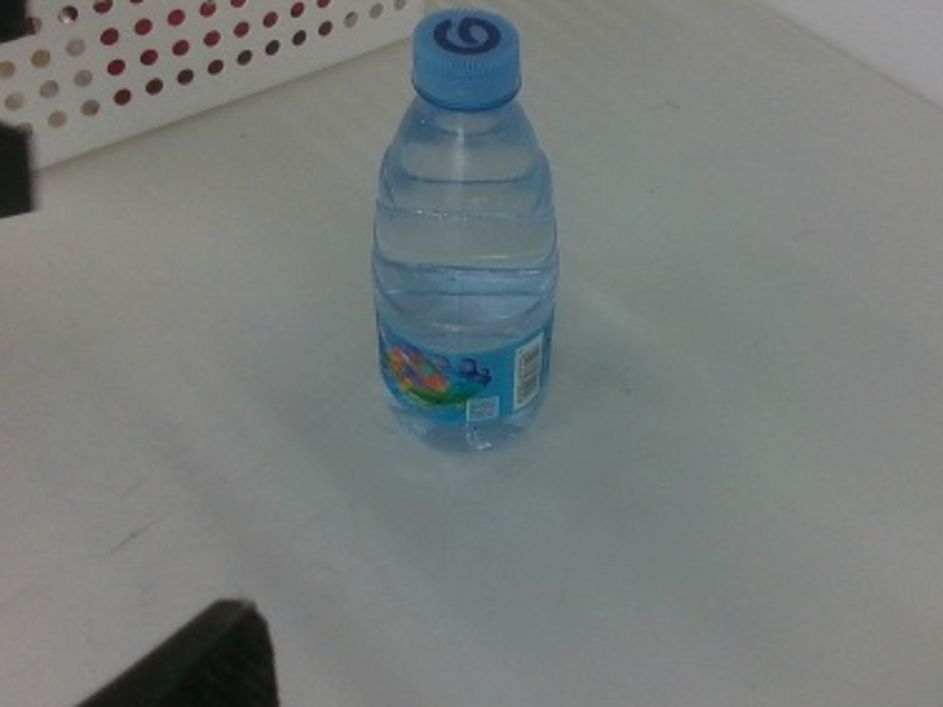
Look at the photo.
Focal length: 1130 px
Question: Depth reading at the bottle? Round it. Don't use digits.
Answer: Thirty-five centimetres.

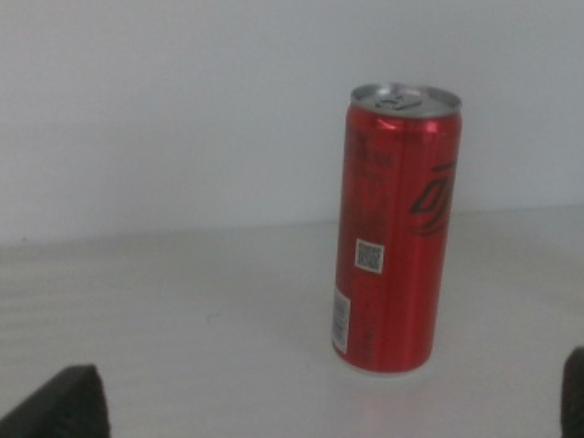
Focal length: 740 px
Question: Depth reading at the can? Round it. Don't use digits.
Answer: Thirty-six centimetres.

